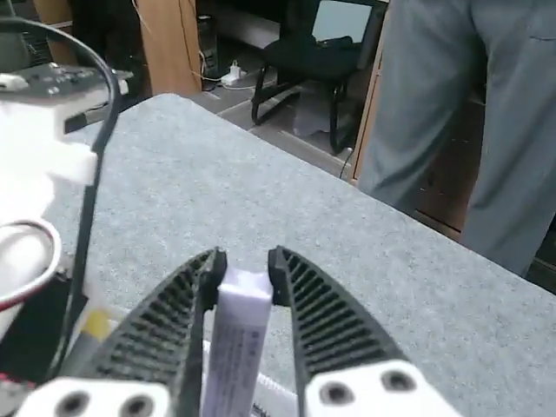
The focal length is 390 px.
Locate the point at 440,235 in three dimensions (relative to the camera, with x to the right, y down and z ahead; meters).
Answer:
(0.209, 0.038, 0.494)

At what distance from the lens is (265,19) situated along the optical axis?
79.74 inches

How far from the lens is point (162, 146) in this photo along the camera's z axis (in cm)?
59.2

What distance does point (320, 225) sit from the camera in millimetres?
493

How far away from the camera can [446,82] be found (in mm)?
699

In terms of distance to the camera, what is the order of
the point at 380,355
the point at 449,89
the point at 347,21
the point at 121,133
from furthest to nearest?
the point at 347,21 → the point at 449,89 → the point at 121,133 → the point at 380,355

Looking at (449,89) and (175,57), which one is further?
(175,57)

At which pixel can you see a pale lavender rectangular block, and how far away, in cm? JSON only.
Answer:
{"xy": [236, 339], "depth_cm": 12.3}

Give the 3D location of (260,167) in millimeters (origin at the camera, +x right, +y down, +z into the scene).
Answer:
(-20, -55, 572)

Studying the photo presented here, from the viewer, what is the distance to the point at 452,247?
1.578 ft

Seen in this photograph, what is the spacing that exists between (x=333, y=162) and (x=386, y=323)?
48.30 inches

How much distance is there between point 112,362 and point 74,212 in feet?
1.458

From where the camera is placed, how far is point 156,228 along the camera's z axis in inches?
18.45

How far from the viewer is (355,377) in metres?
0.077

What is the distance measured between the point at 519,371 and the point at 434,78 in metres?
0.509

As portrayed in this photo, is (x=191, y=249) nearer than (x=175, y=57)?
Yes

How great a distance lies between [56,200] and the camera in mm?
487

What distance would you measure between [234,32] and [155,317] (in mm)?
2276
